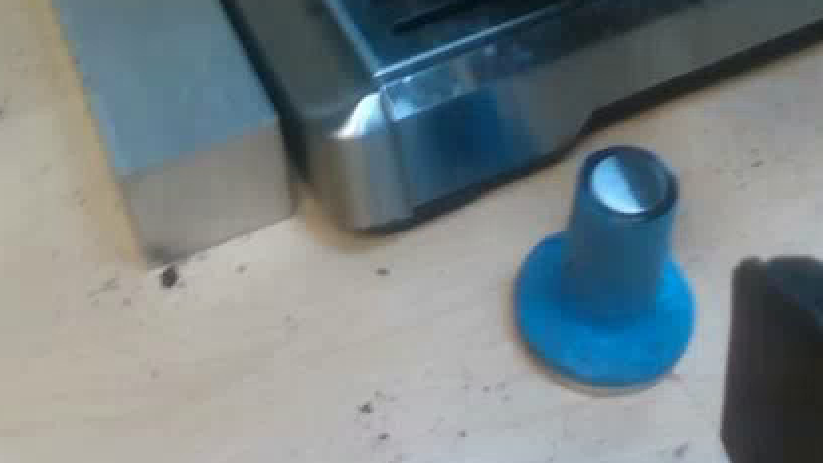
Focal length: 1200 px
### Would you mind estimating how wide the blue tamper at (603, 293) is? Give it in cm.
4.6 cm

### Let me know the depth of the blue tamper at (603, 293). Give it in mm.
329 mm

